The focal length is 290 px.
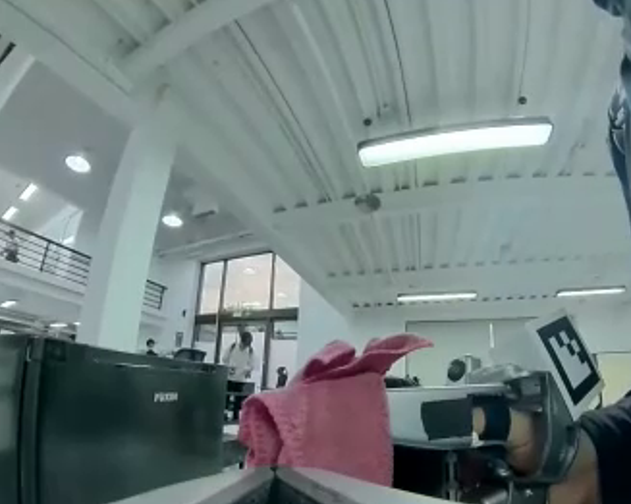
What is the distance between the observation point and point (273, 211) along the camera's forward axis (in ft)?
9.996

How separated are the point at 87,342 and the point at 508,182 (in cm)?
323.8

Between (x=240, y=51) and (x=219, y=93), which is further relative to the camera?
(x=219, y=93)

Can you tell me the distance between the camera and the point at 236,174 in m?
2.447

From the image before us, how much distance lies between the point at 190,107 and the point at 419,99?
59.72 inches

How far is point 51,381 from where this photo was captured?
0.242 meters

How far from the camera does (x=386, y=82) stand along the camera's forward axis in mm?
1778

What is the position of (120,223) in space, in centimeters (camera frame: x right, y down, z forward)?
(-96.8, -18.7, 130.2)

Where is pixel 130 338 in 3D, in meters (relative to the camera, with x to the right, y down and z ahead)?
(-0.903, 0.395, 1.199)

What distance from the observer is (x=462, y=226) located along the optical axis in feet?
10.551

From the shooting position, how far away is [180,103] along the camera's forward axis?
6.043 ft

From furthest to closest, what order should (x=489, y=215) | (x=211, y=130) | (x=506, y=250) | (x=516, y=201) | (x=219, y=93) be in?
(x=506, y=250), (x=489, y=215), (x=516, y=201), (x=211, y=130), (x=219, y=93)

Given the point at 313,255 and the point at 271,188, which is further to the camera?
the point at 313,255

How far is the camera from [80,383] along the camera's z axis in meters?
0.277

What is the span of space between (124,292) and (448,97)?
2.232 metres

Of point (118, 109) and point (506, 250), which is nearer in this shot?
point (118, 109)

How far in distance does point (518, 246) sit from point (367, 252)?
6.314 ft

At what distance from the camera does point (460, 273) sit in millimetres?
4172

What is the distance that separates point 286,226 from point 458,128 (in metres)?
1.892

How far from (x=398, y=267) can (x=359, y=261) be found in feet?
1.945

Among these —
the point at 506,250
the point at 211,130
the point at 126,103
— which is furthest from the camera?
the point at 506,250

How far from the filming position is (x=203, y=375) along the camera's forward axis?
519 millimetres

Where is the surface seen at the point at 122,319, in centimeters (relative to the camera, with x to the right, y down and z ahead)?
(-92.2, 29.1, 118.4)
